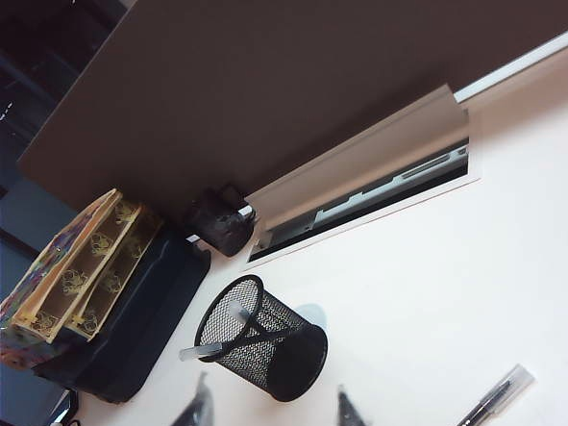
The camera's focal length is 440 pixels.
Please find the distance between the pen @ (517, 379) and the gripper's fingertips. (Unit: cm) About 25.0cm.
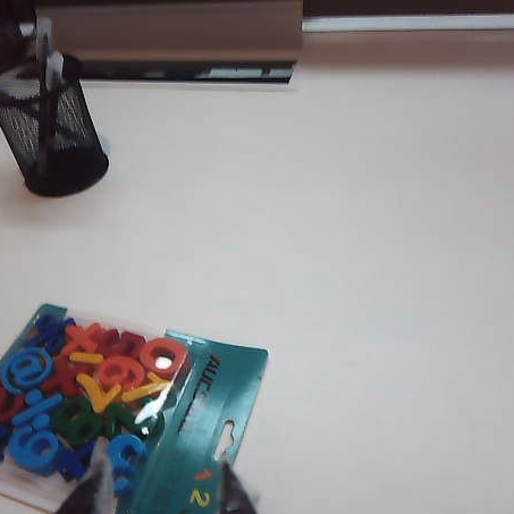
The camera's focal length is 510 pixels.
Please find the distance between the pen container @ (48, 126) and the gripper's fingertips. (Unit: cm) About 40.4cm.
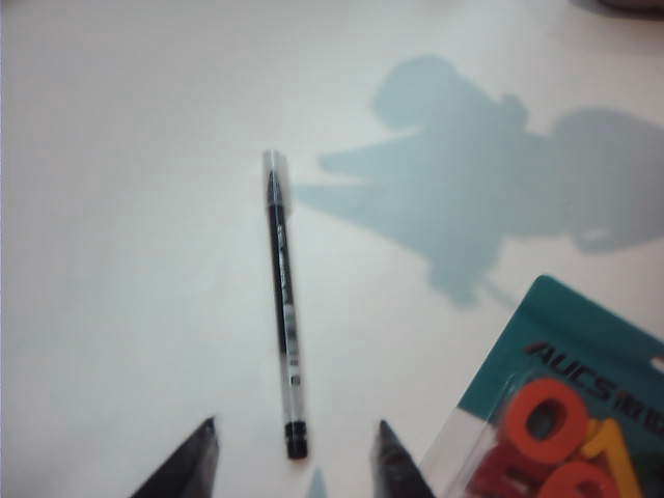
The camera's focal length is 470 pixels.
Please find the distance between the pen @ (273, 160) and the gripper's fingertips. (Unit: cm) About 17.7cm.
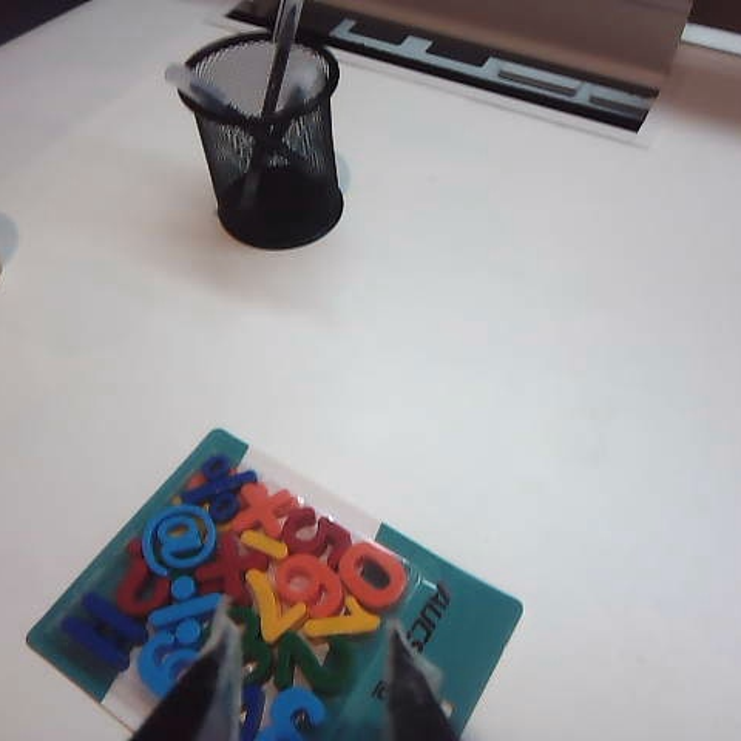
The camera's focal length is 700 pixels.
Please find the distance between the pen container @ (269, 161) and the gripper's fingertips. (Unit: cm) About 34.6cm.
